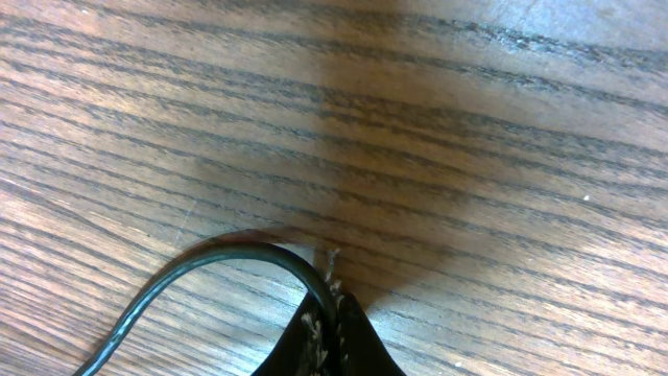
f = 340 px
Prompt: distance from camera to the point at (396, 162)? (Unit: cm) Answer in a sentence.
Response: The point at (396, 162) appears at a camera distance of 7.9 cm.

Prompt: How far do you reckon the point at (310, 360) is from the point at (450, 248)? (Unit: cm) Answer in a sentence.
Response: The actual distance between the point at (310, 360) and the point at (450, 248) is close to 4.5 cm.

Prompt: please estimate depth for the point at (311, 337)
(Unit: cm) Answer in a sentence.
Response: The estimated depth of the point at (311, 337) from the camera is 6.7 cm.

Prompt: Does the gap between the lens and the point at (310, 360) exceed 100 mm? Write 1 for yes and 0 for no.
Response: 0

